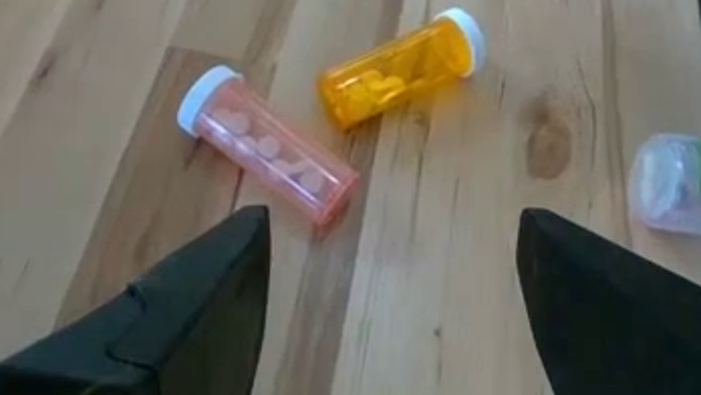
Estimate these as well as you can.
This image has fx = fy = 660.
**Say which of the orange bottle at x=397, y=75 and the pink bottle at x=270, y=154 is closer to the gripper's fingertips.
[1] the pink bottle [2] the orange bottle**
[1]

